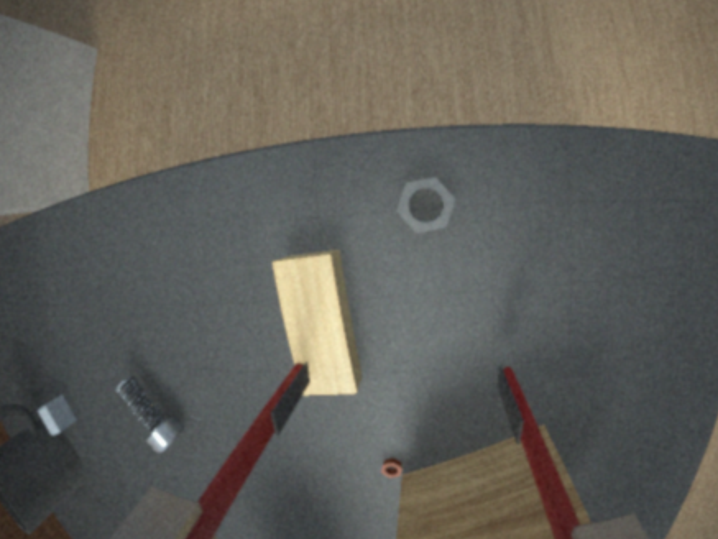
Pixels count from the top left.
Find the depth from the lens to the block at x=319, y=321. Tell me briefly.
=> Depth: 5 inches.
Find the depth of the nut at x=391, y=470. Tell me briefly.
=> Depth: 6 inches.
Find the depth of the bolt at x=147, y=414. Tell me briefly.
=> Depth: 7 inches.
